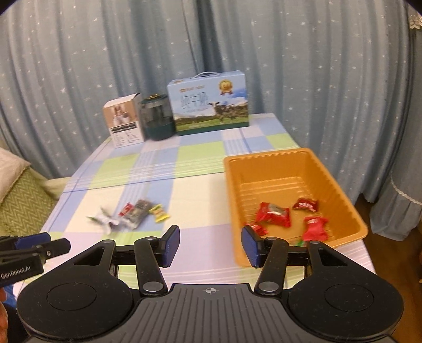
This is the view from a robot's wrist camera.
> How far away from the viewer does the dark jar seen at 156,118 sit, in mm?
693
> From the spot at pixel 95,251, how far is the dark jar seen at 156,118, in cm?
69.1
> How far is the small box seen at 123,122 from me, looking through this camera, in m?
0.687
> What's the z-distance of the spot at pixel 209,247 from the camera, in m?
0.344
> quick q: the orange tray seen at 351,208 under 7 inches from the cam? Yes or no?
No.
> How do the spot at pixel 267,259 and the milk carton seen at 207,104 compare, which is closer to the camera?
spot at pixel 267,259
